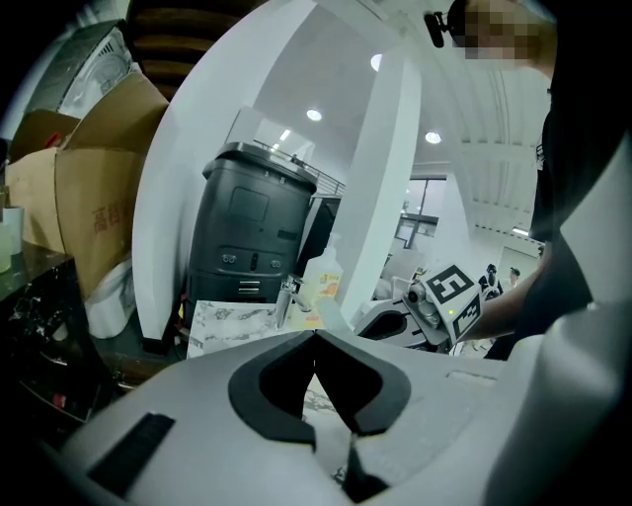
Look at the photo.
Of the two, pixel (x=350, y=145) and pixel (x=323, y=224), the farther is pixel (x=350, y=145).
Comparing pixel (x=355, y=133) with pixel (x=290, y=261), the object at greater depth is pixel (x=355, y=133).
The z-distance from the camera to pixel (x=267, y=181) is sixty-one centimetres.
